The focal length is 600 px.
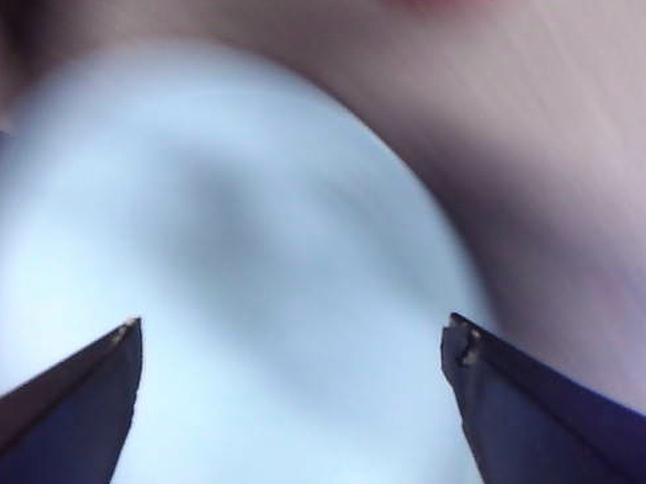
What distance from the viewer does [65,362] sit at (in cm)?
9.4

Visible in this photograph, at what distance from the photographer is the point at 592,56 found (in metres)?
0.19

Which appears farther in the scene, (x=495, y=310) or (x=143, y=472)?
(x=495, y=310)

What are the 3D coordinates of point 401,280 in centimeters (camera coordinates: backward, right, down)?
(-20.6, 2.6, 1.3)

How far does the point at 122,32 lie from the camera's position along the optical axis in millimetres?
247

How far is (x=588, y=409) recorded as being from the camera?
80 millimetres

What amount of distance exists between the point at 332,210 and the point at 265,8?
85mm

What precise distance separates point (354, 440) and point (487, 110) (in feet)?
0.40

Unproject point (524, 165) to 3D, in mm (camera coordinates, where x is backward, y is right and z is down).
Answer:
(-201, 66, -25)

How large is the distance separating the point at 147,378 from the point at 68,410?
0.16 metres

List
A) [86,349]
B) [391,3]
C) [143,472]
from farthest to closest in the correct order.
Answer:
1. [391,3]
2. [86,349]
3. [143,472]

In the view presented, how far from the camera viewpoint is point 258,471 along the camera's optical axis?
8.65 inches

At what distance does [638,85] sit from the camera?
0.624 ft

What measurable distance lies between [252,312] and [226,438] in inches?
1.85

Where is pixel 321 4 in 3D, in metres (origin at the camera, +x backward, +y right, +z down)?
(-0.222, 0.000, -0.089)

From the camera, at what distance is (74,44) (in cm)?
25.3

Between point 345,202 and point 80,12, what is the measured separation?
0.482 feet

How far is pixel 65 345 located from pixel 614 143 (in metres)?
0.22

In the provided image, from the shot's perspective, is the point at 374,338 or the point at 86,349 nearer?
the point at 86,349

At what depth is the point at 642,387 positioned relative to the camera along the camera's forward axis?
19.2cm

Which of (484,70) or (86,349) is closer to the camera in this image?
(86,349)

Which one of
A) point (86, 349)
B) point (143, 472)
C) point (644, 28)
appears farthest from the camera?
point (644, 28)

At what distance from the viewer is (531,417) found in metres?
0.08
